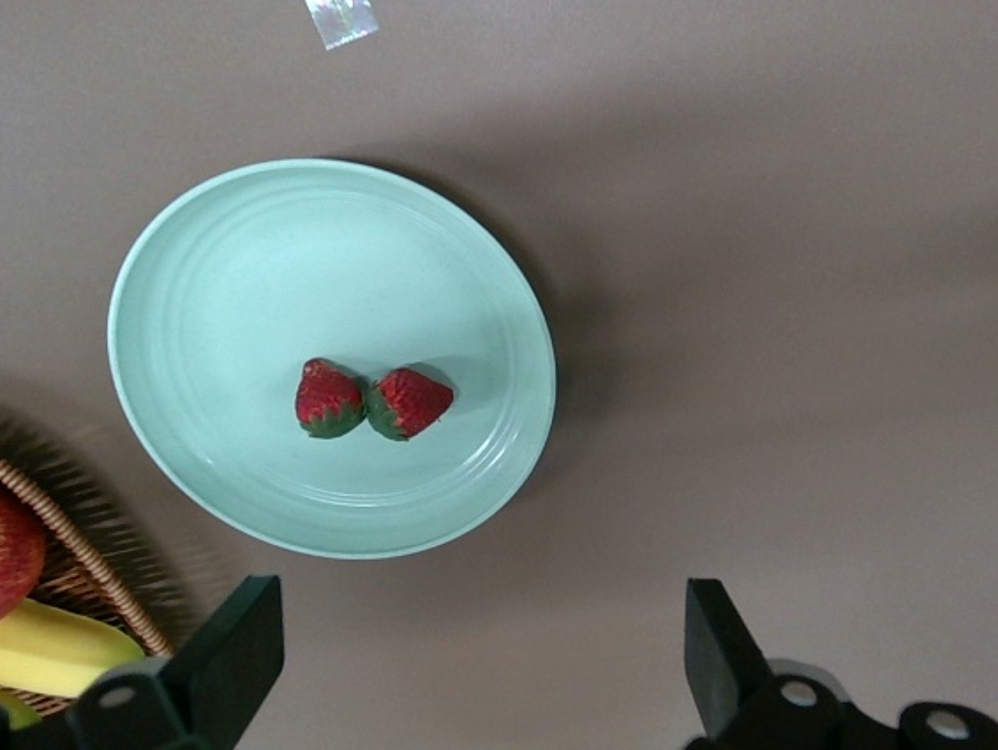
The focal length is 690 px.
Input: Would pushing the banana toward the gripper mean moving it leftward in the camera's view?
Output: no
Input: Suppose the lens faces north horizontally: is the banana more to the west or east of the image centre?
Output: west
